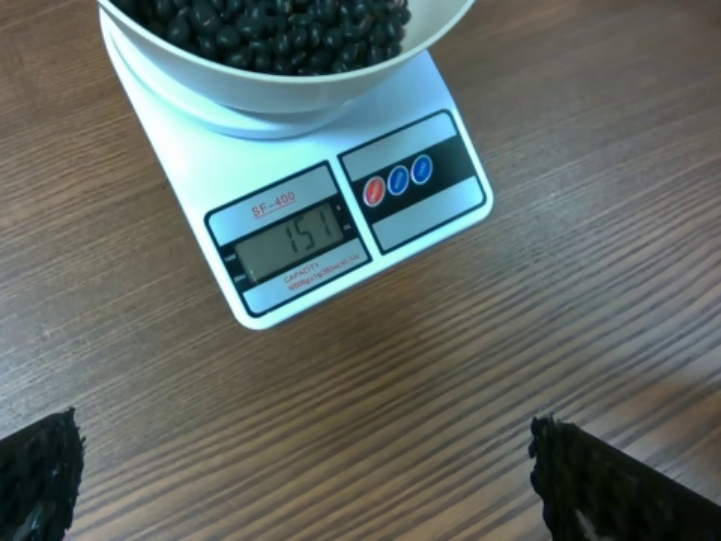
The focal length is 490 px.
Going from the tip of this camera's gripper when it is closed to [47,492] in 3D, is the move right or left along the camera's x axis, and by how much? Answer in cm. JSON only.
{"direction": "left", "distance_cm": 4.5}

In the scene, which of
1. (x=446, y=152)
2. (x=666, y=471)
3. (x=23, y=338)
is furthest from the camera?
(x=666, y=471)

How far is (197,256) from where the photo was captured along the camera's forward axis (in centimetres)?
24.3

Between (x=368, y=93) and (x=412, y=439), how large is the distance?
7.16 inches

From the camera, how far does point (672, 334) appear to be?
0.310 meters

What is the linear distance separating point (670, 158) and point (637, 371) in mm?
137

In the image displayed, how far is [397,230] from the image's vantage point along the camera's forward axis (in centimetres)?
25.4

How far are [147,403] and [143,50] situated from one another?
0.159 m

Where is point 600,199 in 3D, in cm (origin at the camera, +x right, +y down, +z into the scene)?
(14.5, -4.3, 30.8)

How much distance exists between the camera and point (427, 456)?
263mm

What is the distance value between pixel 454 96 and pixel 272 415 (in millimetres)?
207

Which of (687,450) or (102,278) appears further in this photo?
(687,450)

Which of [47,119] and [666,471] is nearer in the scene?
[47,119]

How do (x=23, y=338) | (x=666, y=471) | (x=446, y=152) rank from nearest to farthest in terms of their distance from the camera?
(x=23, y=338), (x=446, y=152), (x=666, y=471)

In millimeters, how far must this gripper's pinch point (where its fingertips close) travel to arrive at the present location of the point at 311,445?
163

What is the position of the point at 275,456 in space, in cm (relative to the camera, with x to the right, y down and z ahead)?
(-4.3, 9.4, 24.2)

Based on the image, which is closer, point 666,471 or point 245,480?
point 245,480

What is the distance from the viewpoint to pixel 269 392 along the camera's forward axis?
0.245 metres

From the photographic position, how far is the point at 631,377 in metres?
0.300

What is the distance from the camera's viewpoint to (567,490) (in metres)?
0.091

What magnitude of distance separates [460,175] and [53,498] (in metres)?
0.231

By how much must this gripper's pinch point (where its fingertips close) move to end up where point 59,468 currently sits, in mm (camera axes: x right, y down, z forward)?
(-45, 2, -11)

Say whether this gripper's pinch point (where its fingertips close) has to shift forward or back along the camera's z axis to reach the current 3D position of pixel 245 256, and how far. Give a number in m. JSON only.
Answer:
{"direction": "forward", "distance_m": 0.136}

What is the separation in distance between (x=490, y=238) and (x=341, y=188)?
9.6 centimetres

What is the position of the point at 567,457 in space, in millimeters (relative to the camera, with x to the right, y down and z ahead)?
(37, 34, 92)

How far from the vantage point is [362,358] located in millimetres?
260

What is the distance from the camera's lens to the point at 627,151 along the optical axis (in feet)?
1.042
